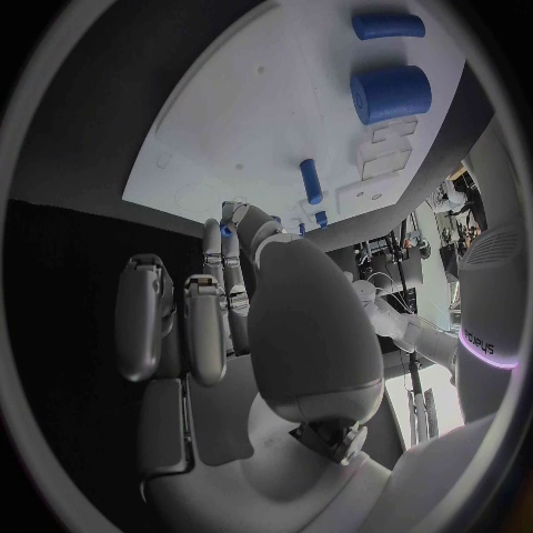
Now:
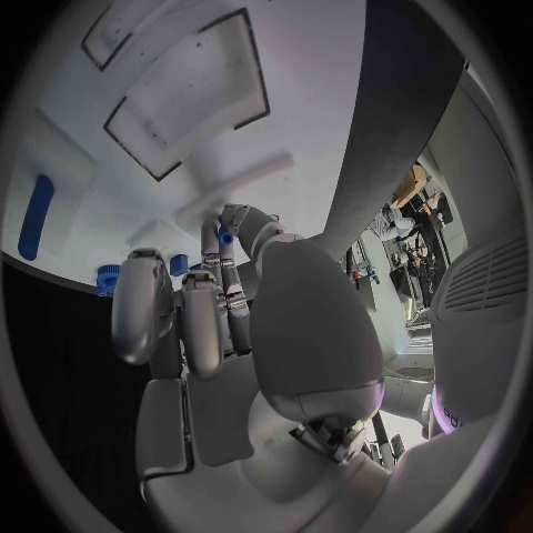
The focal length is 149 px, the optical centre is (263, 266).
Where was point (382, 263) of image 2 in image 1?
[433, 236]
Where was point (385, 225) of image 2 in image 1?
[438, 196]
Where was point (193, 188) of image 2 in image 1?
[356, 179]
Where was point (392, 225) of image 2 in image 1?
[445, 198]
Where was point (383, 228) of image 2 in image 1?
[436, 199]
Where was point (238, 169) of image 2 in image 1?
[377, 175]
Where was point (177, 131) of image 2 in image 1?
[377, 168]
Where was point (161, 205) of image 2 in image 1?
[337, 184]
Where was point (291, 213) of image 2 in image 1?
[385, 193]
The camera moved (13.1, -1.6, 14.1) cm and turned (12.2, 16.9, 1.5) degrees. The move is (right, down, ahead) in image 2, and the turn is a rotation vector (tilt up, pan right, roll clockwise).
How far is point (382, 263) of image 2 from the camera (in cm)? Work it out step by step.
In image 1: (433, 236)
Lens distortion: too large to triangulate
Depth ~ 262.5 cm
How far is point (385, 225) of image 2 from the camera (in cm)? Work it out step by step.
In image 1: (438, 196)
Lens distortion: too large to triangulate
Depth ~ 205.1 cm
